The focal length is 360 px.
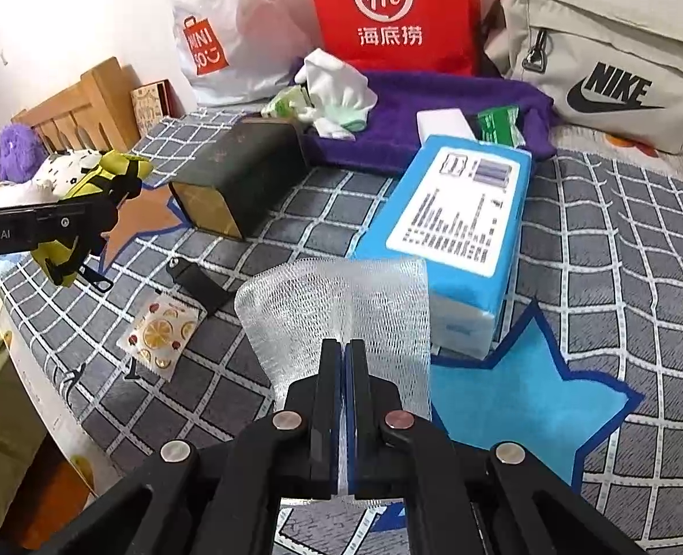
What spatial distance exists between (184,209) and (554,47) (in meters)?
0.474

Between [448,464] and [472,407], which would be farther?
[472,407]

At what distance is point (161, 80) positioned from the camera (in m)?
0.782

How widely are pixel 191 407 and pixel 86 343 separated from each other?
0.466 feet

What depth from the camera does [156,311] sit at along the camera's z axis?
27.0cm

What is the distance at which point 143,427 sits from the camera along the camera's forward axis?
20.7cm

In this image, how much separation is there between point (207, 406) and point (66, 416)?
0.147 metres

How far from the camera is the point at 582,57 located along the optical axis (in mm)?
295

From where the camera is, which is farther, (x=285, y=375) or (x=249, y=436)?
(x=285, y=375)

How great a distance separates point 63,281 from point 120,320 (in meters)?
0.111

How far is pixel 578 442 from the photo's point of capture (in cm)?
15.1

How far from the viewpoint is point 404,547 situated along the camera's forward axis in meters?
0.141

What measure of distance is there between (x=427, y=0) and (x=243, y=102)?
1.106 feet

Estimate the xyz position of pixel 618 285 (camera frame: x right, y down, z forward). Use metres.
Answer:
(0.200, 0.009, 0.199)

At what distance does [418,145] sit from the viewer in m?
0.357

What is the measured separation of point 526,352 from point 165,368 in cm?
25.2

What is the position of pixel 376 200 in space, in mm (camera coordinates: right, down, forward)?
(32, -70, 316)

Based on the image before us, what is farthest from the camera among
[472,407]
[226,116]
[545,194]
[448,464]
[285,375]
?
[226,116]

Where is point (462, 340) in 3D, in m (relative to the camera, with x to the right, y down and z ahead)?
(0.071, 0.038, 0.200)

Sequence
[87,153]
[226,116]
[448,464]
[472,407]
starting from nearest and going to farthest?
[448,464]
[472,407]
[226,116]
[87,153]

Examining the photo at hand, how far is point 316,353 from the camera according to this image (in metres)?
0.144

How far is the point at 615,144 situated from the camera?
331mm

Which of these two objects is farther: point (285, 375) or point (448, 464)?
point (285, 375)
